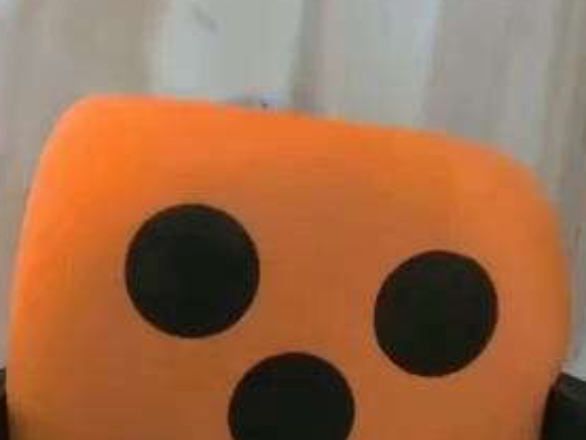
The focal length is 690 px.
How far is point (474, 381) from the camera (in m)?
0.092
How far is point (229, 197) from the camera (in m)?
0.087
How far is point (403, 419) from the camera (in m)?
0.093
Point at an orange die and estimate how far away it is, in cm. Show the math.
Position in the image: (290, 320)
Edges: (8, 355), (540, 414)
Apparent span = √((540 - 8)² + (414 - 355)²) = 535 px
Physical span ≈ 7.3 cm
Distance = focal length × physical span / apparent span = 690 × 7.3 / 535 = 9.4 cm
